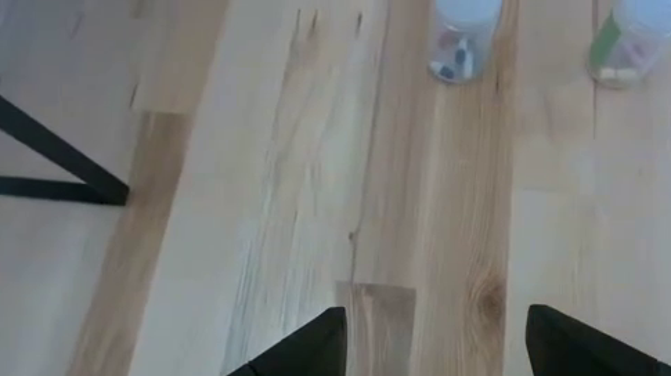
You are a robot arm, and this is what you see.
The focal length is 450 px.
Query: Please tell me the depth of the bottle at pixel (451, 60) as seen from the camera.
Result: approximately 24.3 centimetres
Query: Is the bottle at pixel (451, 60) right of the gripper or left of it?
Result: right
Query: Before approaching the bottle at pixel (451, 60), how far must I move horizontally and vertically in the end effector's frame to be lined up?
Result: 2.0 centimetres right / 6.9 centimetres up
